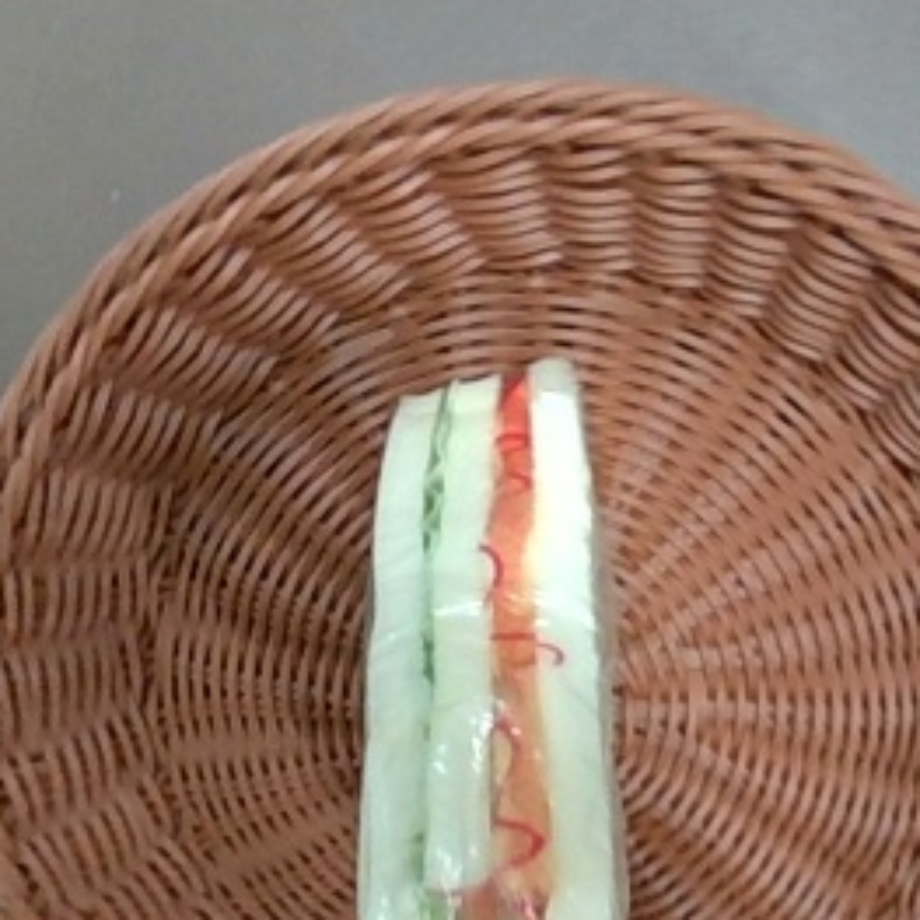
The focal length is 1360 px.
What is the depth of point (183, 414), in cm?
35.1
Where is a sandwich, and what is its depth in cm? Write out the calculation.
Pixel: (491, 687)
Opposite edges: (367, 692), (611, 676)
Size in the image = √((611 − 367)² + (692 − 676)²) = 245 px
True size ≈ 5.1 cm
Depth = focal length × true size / size in the image = 1360 × 5.1 / 245 = 28.3 cm
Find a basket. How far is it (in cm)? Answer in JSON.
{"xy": [911, 673], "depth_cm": 35.8}
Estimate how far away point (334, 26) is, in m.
0.352
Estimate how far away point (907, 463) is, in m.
0.348
